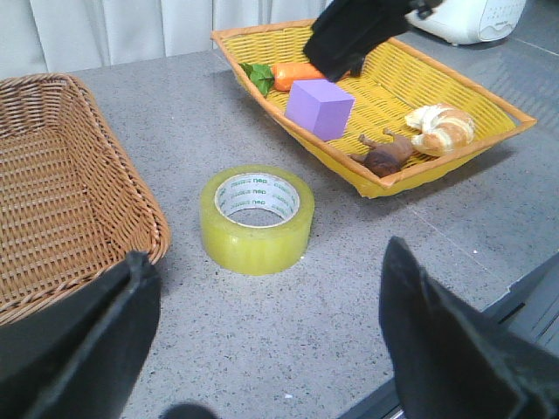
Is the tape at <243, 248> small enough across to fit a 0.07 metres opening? No
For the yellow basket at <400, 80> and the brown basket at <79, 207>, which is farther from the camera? yellow basket
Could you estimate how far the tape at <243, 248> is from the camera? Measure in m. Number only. 0.38
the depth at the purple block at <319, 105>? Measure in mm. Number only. 521
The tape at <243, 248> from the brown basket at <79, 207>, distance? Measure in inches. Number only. 7
